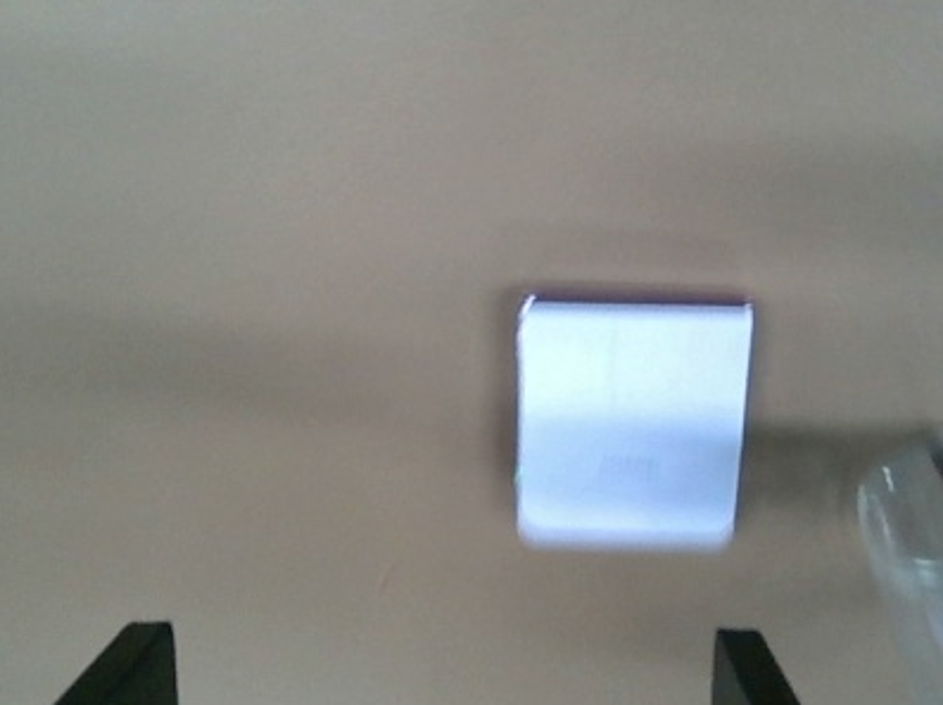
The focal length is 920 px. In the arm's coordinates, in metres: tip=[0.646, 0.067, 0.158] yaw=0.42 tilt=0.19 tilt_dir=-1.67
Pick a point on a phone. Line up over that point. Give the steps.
Phone: pixel (633, 423)
Spot straight below the gripper: (519, 369)
Gap right in the picture ≈ 0.038 m
Gap up in the picture ≈ -0.019 m
Picture right, in the arm's axes = (cos(yaw), sin(yaw)) = (cos(0.42), sin(0.42)) = (0.913, 0.408)
Picture up, in the arm's axes = (-sin(yaw), cos(yaw)) = (-0.408, 0.913)
Move = gap right × picture right + gap up × picture up = 0.038 × (0.913, 0.408) + (-0.019) × (-0.408, 0.913) = (0.042, -0.002) m
New position = tip + move = (0.646, 0.067) + (0.042, -0.002) = (0.688, 0.065) m
Length of the move = √(0.042² + (-0.002)²) = 0.042 m
Lined up to begin with (within 0.02 m)? 0.042 ≥ 0.02, so no
